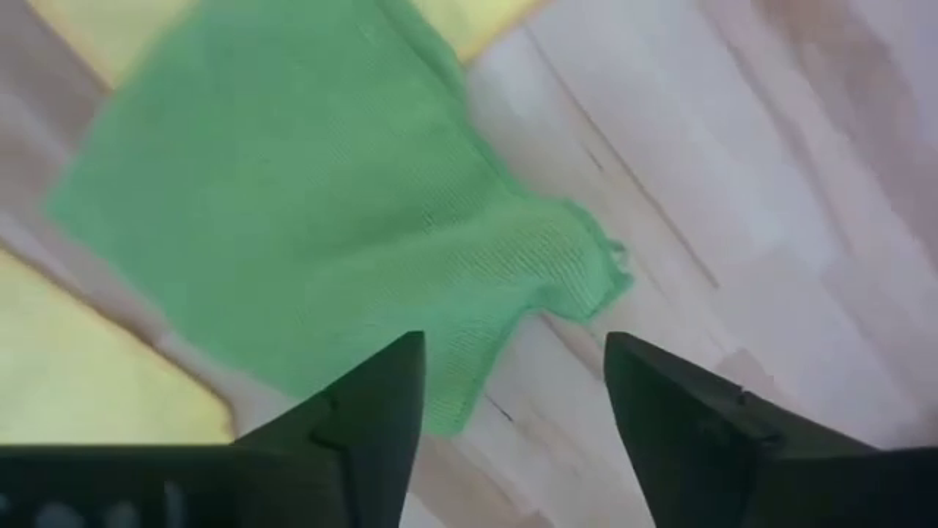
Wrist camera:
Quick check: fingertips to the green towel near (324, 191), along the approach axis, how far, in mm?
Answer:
108 millimetres
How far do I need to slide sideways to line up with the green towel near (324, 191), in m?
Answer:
0.074 metres left
